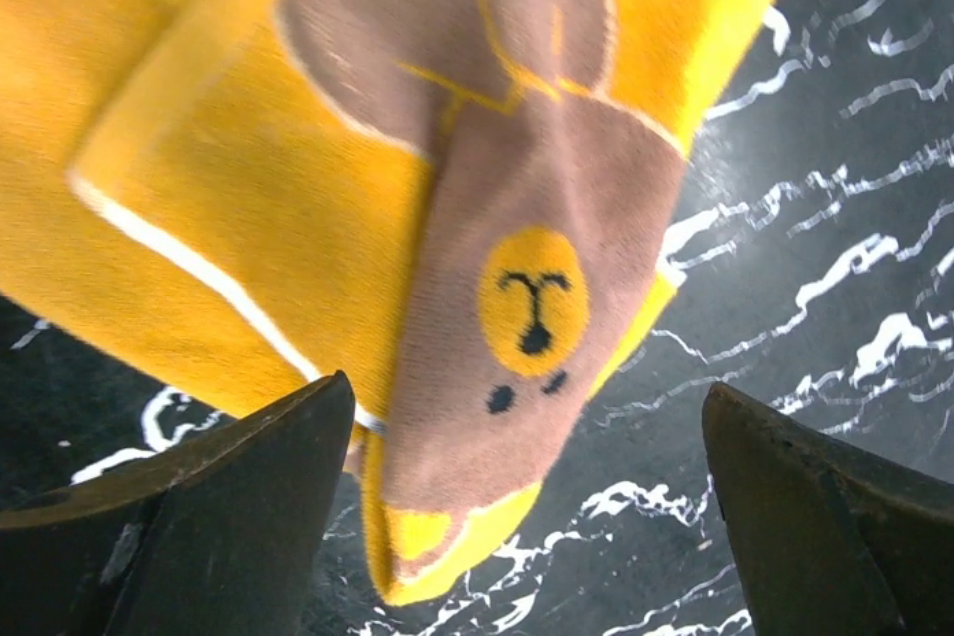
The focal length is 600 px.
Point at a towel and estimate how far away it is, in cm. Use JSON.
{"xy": [314, 176], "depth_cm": 16.1}
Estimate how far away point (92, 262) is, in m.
0.166
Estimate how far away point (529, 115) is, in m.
0.148
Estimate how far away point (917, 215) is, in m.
0.253
